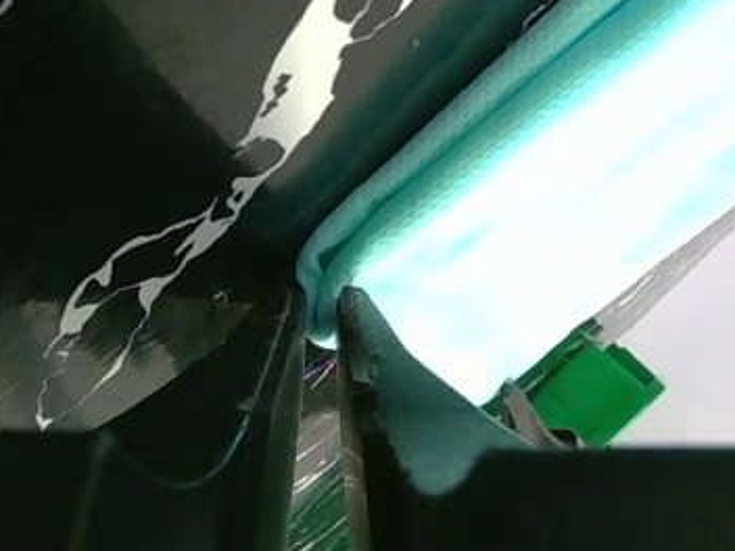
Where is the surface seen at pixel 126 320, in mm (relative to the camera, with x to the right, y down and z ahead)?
(-35, 6, 118)

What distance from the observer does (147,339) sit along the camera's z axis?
0.128 meters

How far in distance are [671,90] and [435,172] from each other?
6.3 cm

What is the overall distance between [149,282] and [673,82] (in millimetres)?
115

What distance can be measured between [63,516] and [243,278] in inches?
3.91

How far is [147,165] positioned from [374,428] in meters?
0.040

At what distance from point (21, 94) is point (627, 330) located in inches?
35.16

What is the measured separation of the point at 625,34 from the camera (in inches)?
5.49

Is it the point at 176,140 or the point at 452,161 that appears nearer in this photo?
the point at 176,140

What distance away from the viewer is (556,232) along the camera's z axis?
8.20 inches

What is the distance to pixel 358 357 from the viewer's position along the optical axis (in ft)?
0.352

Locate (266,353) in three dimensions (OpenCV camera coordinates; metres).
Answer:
(-0.014, 0.010, 0.109)

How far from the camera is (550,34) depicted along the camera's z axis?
0.451 feet

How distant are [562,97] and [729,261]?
2.814 feet

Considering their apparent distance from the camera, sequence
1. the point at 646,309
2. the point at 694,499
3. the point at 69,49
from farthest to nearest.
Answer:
the point at 646,309, the point at 69,49, the point at 694,499

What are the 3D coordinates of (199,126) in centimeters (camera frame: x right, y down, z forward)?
(-2.0, -1.8, 9.6)

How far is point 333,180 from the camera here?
0.133m

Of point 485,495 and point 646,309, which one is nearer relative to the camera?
point 485,495

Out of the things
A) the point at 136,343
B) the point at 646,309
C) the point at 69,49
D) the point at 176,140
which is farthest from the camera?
the point at 646,309

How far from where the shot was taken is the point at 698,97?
0.190 m

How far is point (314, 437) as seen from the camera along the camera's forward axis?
25.1cm

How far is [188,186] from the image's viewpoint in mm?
104

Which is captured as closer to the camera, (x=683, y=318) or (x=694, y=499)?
(x=694, y=499)
